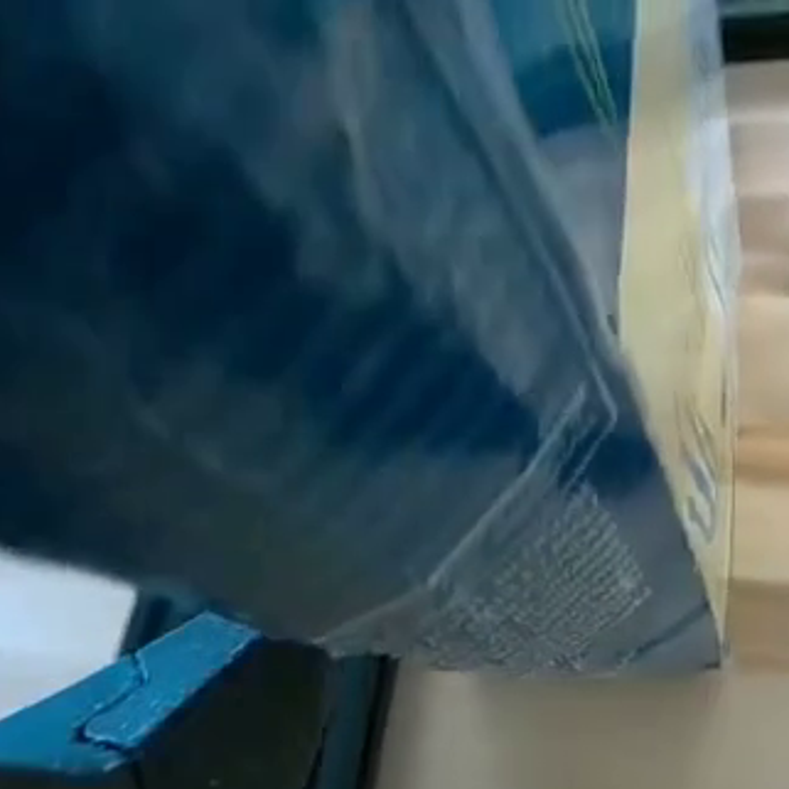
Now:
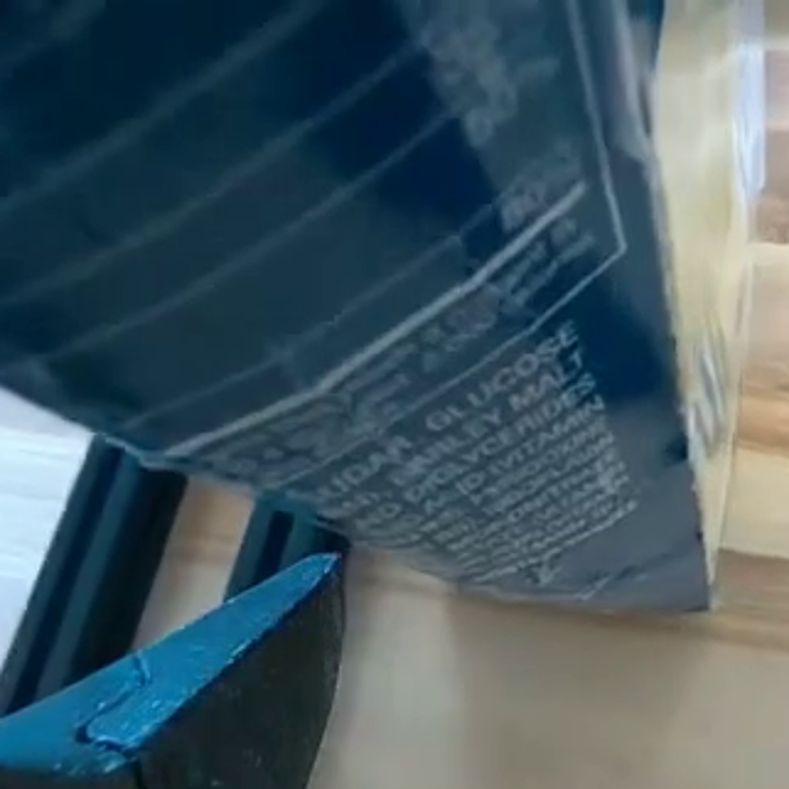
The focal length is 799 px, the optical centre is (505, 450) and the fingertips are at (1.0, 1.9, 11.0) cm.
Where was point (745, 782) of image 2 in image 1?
out of view
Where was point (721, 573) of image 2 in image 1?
[731, 631]
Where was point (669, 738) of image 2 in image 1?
[695, 781]
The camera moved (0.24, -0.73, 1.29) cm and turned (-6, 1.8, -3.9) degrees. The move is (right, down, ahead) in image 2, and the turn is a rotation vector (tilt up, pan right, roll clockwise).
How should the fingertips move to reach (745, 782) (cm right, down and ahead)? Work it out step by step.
In image 1: out of view, so can't triangulate
Depth ≈ 17.9 cm
Right of the camera = (x - centre x) * depth / focal length = (745 - 505) * 17.9 / 799 = 5.4 cm
Down from the camera = (y - centre y) * depth / focal length = (782 - 450) * 17.9 / 799 = 7.4 cm
From the fingertips = (right, down, depth) - fingertips = (5.4, 7.4, 17.9) - (1.0, 1.9, 11.0) = (4.4, 5.5, 6.9) cm
Would the fingertips close on that exact spot? no
